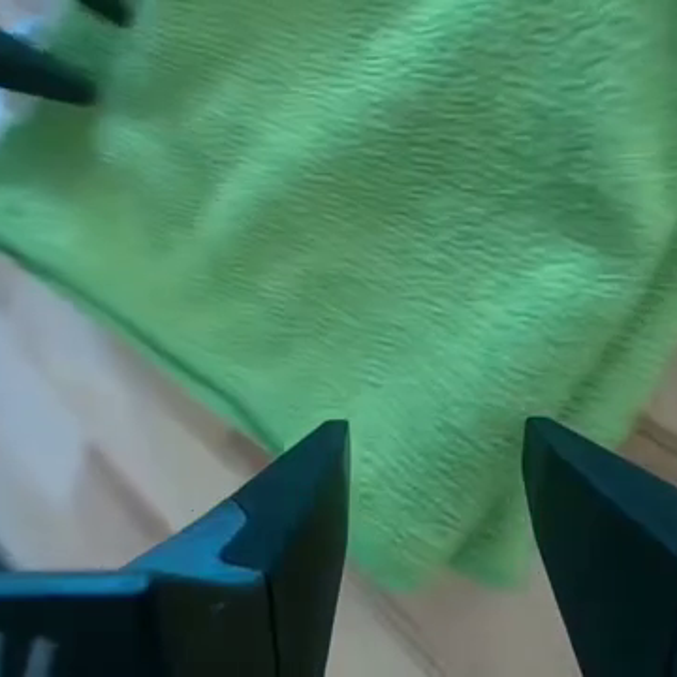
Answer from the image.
gripper-frame offset to the green towel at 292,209? 0.034 meters left, 0.031 meters up and 0.069 meters forward, gripper frame.
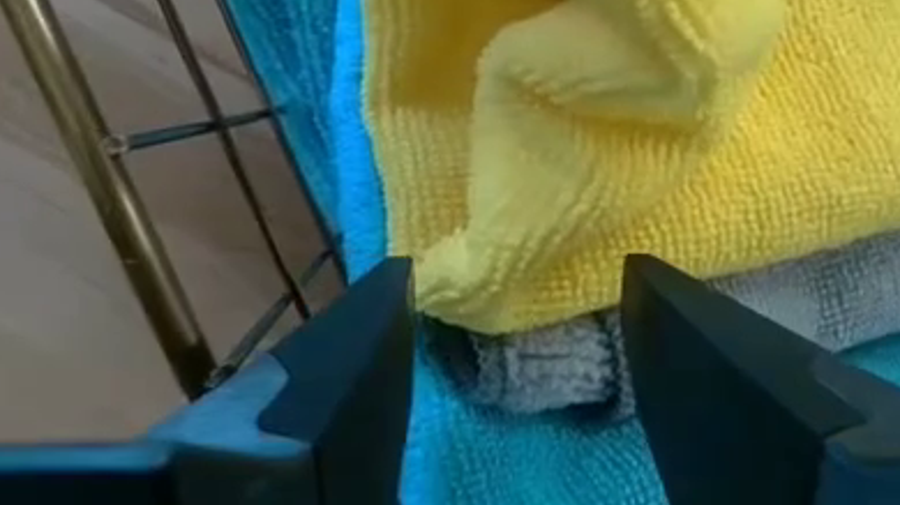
gripper-frame offset to the yellow towel at 762,28? 0.030 meters right, 0.038 meters up and 0.001 meters forward, gripper frame.
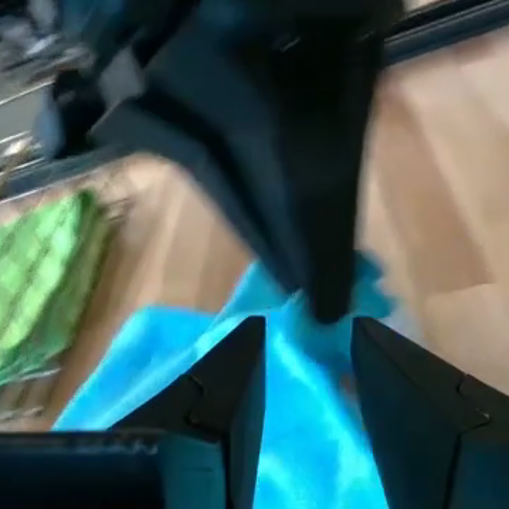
gripper-frame offset to the light blue towel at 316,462? 0.009 meters right, 0.099 meters down and 0.064 meters forward, gripper frame.
